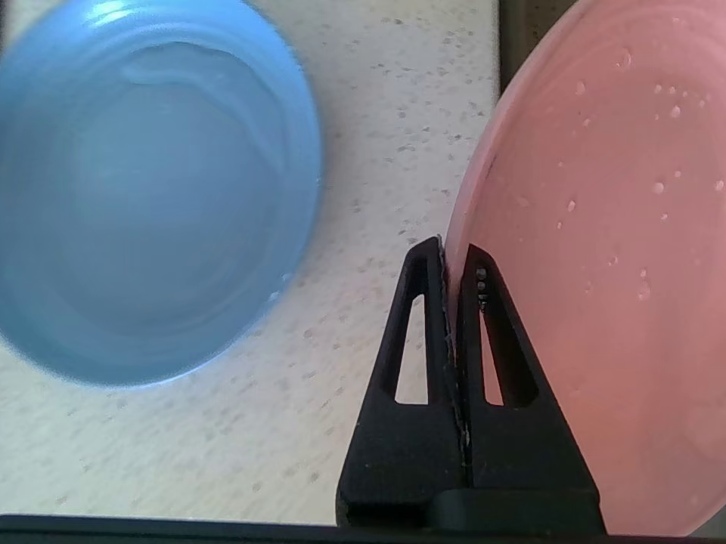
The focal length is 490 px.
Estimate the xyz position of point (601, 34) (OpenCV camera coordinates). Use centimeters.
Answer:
(6.8, -6.8, 13.6)

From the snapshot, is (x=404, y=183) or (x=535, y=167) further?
(x=404, y=183)

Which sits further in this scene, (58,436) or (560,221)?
(58,436)

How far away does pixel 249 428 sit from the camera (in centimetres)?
23.9

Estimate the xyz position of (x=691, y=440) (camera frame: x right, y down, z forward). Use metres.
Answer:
(0.130, 0.067, 0.185)

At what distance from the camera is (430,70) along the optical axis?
239mm

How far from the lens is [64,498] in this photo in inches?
10.15

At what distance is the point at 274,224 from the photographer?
0.24 meters

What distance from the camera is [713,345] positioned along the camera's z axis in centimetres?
18.6

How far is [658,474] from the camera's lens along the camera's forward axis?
0.18m

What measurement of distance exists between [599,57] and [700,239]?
84 millimetres

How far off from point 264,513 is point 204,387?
0.07 m

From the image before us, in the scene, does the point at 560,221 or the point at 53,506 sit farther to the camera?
the point at 53,506

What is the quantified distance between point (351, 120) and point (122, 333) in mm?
152

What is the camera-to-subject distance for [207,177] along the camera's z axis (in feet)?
0.84

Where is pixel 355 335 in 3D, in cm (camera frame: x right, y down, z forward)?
(-0.3, 2.9, 23.3)

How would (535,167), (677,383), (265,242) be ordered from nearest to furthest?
1. (535,167)
2. (677,383)
3. (265,242)

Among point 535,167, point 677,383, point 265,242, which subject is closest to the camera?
point 535,167

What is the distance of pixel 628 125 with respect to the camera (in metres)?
0.15

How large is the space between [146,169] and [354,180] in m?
0.11

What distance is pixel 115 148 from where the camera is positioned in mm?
268

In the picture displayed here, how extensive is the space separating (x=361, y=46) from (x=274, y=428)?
0.19 m

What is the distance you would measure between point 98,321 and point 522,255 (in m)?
0.21
